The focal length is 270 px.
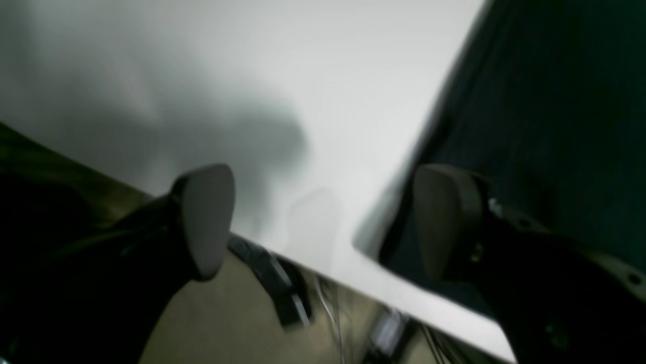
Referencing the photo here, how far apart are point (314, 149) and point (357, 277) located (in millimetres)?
98

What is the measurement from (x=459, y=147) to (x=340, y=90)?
9.3 centimetres

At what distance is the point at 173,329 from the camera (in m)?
0.873

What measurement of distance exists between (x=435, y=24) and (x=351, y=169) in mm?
113

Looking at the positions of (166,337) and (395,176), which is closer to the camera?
(395,176)

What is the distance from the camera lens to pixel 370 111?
19.1cm

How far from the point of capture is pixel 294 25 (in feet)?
0.590

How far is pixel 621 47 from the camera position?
191 millimetres

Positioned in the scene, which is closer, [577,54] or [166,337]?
[577,54]

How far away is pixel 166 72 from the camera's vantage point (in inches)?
6.96

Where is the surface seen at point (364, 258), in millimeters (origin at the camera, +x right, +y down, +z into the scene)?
(26, 53, 199)

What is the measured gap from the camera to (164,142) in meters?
0.183

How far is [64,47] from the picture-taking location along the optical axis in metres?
0.173

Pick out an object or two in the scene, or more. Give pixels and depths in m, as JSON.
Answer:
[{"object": "shirt", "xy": [555, 126], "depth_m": 0.194}]

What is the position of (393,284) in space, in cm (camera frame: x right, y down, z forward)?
(4.8, 7.3, 20.1)

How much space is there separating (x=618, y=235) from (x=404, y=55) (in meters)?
0.207

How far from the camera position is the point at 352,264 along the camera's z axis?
20.0cm
